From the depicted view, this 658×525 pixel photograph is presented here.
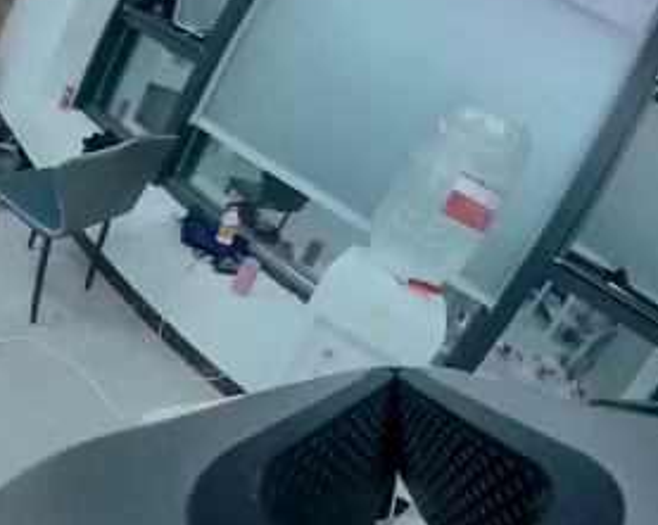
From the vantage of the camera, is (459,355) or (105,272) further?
(105,272)

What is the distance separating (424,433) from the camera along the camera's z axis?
9.9 centimetres

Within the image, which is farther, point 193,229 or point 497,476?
point 193,229

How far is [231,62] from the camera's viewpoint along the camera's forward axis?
158.1 centimetres

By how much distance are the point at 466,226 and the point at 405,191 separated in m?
0.16

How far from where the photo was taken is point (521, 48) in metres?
1.07

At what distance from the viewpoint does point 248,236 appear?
173.0cm

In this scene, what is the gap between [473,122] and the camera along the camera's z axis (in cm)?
66.4

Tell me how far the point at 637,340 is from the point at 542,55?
147.4 centimetres

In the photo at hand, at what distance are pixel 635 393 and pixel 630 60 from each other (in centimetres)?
153.9

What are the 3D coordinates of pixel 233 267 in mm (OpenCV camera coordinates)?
(-387, 24, 1495)

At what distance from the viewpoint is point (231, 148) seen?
5.397 feet

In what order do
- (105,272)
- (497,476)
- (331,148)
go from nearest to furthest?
(497,476)
(331,148)
(105,272)

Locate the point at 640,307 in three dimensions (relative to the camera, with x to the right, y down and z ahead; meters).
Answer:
(1.126, 0.223, 1.044)

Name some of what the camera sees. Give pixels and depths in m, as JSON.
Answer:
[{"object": "grey chair", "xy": [79, 191], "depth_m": 0.971}, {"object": "dispenser", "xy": [369, 302], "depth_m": 0.774}]

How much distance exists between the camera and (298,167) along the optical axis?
1537 mm

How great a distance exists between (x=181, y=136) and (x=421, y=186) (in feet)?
4.66

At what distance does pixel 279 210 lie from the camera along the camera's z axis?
5.684 ft
